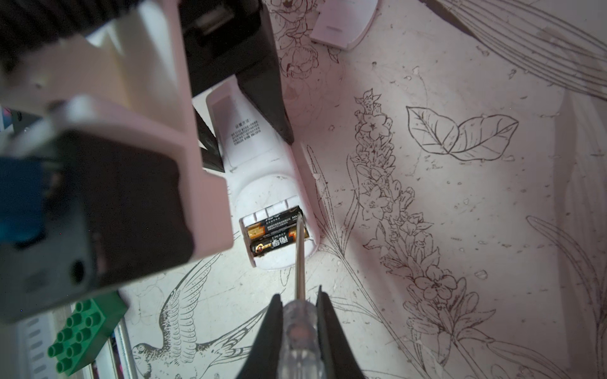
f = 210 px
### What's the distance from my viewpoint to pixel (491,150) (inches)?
5.4 inches

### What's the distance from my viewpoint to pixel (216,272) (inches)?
7.1 inches

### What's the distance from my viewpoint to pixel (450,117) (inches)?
5.8 inches

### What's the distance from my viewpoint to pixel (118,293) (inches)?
8.1 inches

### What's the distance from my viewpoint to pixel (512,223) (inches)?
5.2 inches

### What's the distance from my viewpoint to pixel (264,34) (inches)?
3.5 inches

